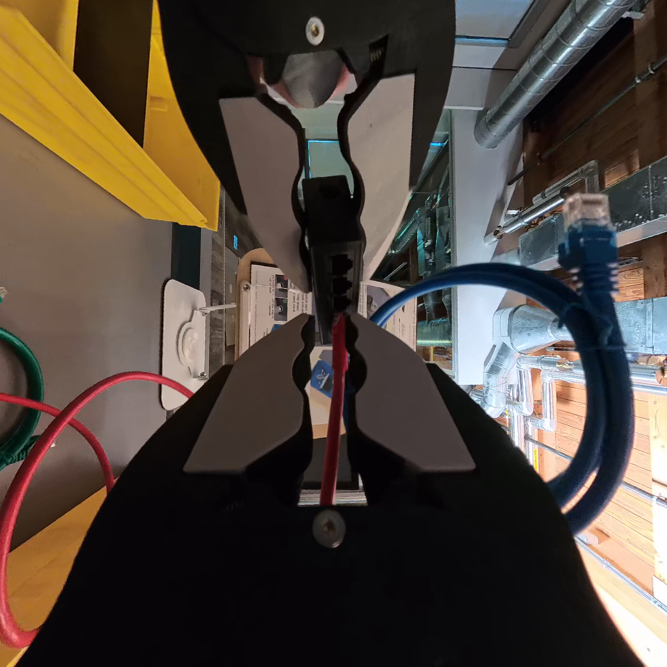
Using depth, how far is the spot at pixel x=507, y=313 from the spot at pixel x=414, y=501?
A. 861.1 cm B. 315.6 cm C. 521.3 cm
B.
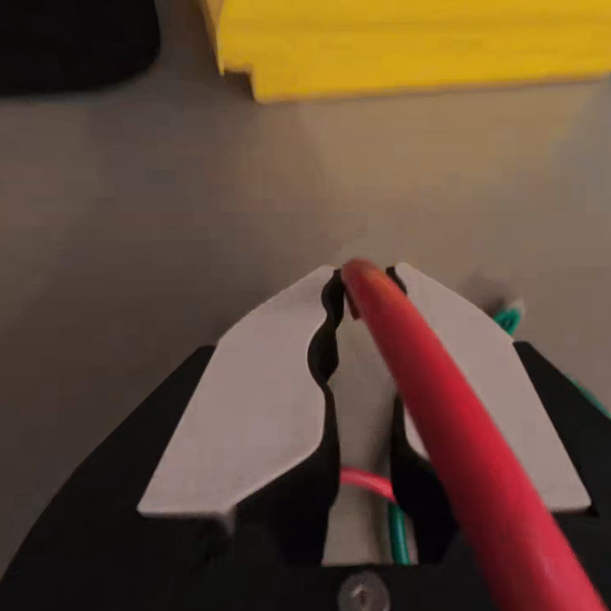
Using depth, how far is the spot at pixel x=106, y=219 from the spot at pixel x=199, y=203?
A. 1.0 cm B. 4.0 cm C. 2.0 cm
B.
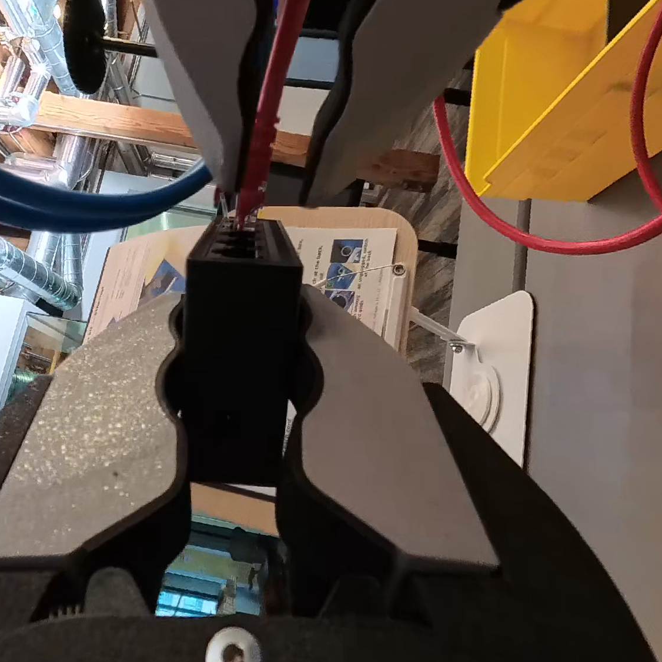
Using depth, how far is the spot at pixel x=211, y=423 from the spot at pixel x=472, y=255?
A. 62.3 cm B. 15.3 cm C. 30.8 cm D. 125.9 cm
A.
